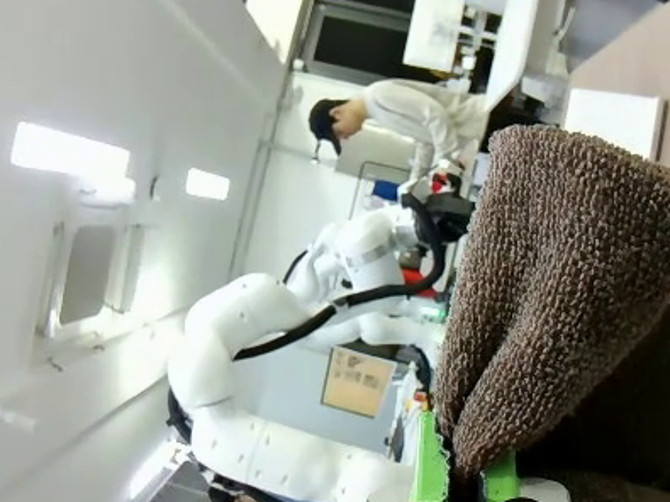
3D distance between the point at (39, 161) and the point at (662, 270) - 2.7 m
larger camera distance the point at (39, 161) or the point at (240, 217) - The point at (240, 217)
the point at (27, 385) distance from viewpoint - 2.6 m
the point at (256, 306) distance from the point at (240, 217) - 4.9 m
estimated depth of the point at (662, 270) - 0.1 m
